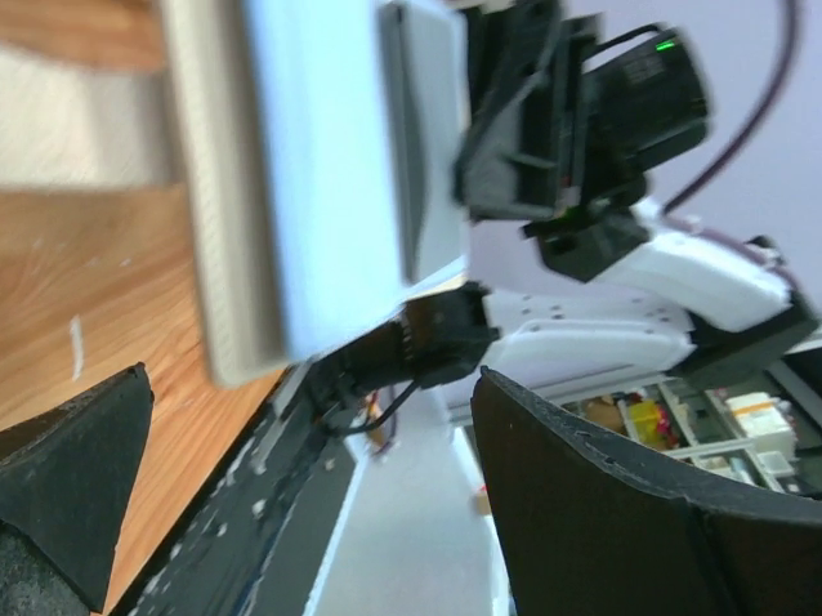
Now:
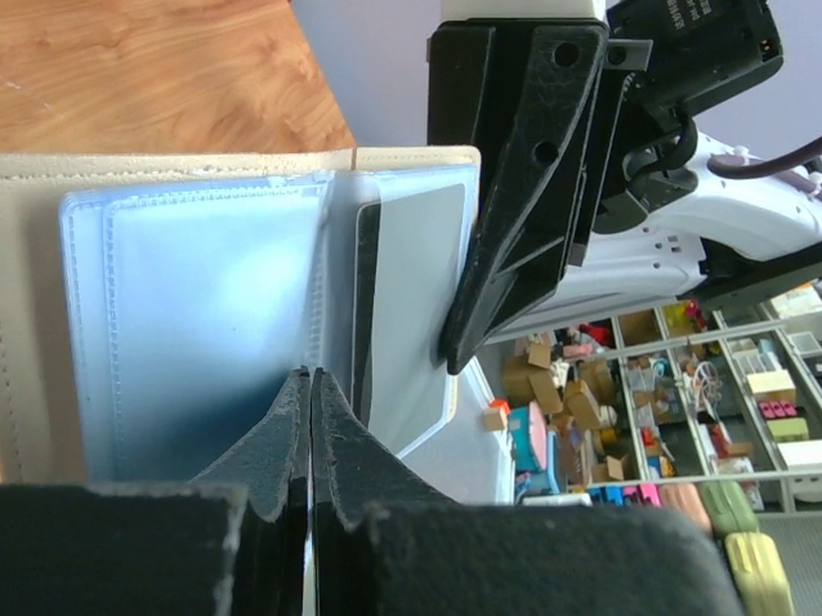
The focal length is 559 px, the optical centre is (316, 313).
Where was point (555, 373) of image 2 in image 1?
hidden
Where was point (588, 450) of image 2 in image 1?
hidden
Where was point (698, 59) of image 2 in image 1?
moved
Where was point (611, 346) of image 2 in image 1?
hidden
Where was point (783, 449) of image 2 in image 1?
hidden
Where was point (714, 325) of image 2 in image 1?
[685, 442]
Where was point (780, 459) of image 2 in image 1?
hidden
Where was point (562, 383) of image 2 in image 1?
hidden
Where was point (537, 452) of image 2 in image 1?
hidden
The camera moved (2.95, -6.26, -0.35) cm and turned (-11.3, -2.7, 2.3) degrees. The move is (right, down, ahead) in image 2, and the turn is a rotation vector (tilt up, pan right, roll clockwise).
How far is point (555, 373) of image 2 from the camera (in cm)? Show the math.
In image 1: hidden, so can't triangulate
Estimated depth ≈ 424.3 cm
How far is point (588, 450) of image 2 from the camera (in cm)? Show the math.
In image 1: hidden, so can't triangulate
Estimated depth ≈ 429.7 cm
